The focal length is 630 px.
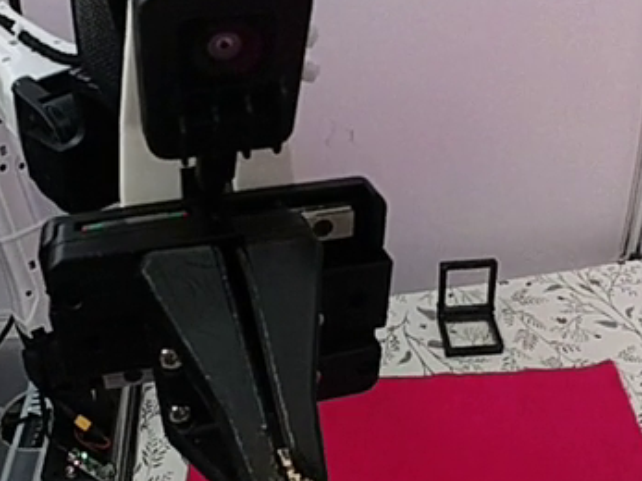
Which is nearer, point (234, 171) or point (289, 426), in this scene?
point (289, 426)

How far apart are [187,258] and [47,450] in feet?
1.778

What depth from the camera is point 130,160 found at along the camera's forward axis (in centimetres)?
17.1

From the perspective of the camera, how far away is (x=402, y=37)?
0.702 m

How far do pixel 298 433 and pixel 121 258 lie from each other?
63 millimetres

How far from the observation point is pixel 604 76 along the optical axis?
764 mm

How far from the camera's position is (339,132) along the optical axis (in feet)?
2.460

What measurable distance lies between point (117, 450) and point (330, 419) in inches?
8.70

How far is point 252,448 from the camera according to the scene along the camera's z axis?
12.4cm

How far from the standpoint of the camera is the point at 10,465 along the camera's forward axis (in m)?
0.572

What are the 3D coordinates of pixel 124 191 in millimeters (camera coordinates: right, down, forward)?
(-56, -14, 175)

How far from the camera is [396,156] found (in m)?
0.777

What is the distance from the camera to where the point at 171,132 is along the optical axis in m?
0.136

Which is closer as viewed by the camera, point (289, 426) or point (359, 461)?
point (289, 426)

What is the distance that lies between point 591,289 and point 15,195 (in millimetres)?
702

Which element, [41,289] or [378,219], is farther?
[41,289]

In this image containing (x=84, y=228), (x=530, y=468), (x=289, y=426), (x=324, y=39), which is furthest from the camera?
(x=324, y=39)

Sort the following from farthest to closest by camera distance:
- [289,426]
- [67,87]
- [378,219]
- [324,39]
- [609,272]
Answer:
[609,272] → [324,39] → [67,87] → [378,219] → [289,426]

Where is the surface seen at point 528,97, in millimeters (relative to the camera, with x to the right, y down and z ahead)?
(266, -180, 764)

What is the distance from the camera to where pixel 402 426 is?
61.9cm

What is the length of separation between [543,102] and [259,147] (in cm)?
71.0

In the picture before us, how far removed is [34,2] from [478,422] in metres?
0.650

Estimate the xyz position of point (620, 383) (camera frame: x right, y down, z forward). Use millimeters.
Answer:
(339, 158, 644)
